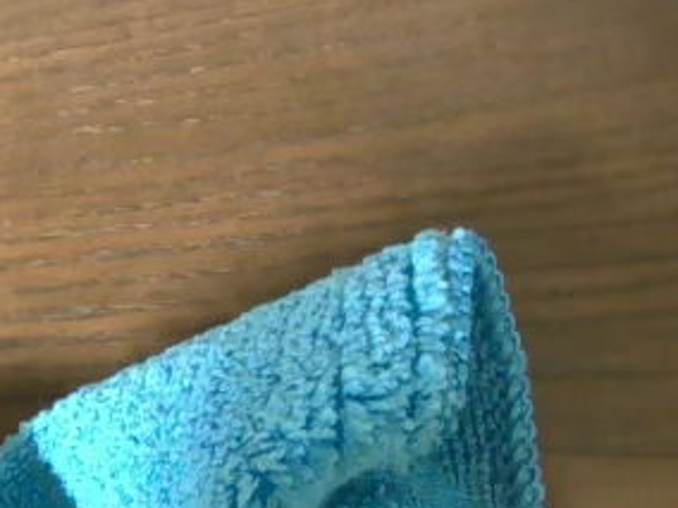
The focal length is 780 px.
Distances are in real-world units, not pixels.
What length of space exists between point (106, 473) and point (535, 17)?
14.4 cm

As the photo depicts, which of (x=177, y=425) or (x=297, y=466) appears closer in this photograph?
(x=297, y=466)

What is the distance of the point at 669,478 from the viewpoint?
162mm

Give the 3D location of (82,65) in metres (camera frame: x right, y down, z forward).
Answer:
(-0.069, -0.051, 0.207)

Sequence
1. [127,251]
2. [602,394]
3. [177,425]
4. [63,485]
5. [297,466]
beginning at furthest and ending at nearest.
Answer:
[127,251]
[602,394]
[63,485]
[177,425]
[297,466]

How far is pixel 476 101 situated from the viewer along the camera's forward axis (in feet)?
0.627

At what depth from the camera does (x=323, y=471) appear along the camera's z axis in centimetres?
9.2

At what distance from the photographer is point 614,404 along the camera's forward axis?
16.7 centimetres

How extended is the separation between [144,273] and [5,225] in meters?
0.041

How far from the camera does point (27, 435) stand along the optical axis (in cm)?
15.5

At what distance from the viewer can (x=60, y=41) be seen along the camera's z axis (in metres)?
0.210

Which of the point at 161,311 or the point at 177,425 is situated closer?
the point at 177,425

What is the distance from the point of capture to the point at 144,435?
0.131 m

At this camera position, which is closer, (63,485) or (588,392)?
(63,485)

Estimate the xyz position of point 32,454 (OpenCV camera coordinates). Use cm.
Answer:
(-6.3, 4.1, 15.1)

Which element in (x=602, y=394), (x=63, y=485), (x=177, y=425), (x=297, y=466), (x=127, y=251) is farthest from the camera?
(x=127, y=251)

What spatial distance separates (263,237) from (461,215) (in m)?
0.046

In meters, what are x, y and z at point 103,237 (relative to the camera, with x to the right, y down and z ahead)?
(-0.059, -0.004, 0.191)

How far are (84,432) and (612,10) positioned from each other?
15.4 cm

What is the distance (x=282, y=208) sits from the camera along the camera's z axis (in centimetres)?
18.8

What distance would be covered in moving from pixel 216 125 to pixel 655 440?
4.89 inches

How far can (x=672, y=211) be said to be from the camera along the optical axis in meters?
0.178

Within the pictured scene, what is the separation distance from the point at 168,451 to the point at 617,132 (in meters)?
0.124
